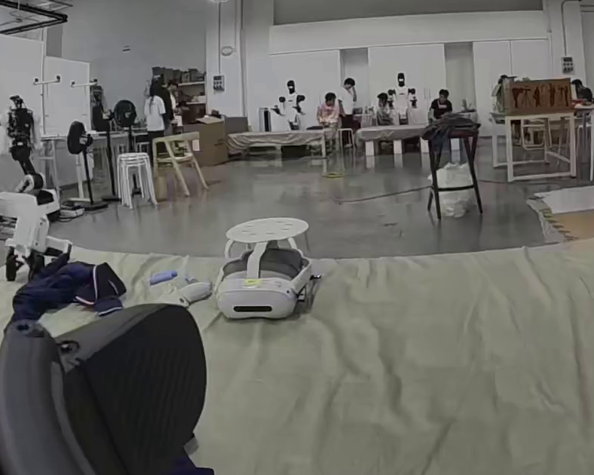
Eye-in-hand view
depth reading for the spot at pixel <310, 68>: 24 ft
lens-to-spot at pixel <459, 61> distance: 21 ft
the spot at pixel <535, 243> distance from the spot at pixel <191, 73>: 24 ft
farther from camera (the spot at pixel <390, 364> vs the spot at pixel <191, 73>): the spot at pixel <191, 73>
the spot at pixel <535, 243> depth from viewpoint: 7 ft
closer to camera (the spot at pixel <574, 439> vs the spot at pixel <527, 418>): the spot at pixel <574, 439>
